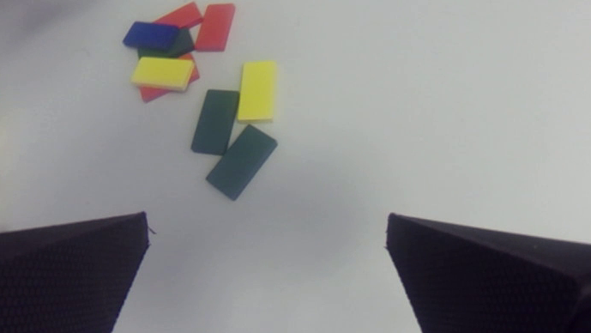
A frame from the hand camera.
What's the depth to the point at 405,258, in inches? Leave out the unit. 3.9
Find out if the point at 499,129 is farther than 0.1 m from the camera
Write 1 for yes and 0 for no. 1
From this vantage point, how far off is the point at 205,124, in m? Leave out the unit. 0.234
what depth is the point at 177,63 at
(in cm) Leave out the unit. 24.6
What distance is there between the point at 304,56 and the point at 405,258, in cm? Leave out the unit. 17.9
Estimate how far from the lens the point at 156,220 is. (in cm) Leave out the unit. 22.1
